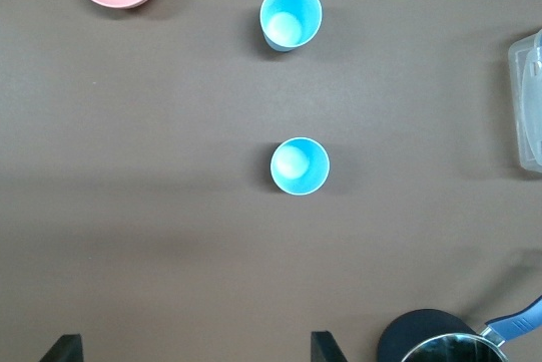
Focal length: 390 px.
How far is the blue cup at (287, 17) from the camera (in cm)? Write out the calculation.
Actual span ≈ 8.0 cm
Opposite edges: (260, 17), (321, 17)
Span in pixels = 321 - 260 = 61 px
Distance from the camera = focal length * actual span / span in pixels = 390 * 8.0 / 61 = 51.1 cm
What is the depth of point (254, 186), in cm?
60.2
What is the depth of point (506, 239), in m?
0.594
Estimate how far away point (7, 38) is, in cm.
58.1
